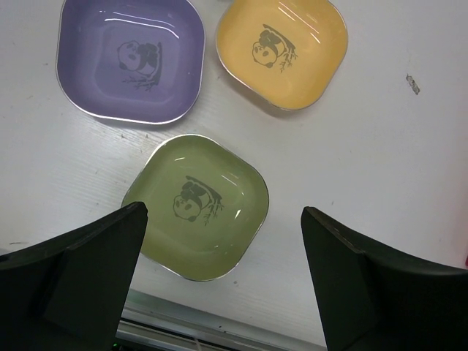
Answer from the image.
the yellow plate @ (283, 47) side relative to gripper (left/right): right
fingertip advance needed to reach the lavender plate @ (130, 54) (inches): 9
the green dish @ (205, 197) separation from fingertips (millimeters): 197
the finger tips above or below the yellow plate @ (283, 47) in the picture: below
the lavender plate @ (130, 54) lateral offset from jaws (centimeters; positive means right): -11
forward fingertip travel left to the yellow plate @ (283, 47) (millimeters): 272
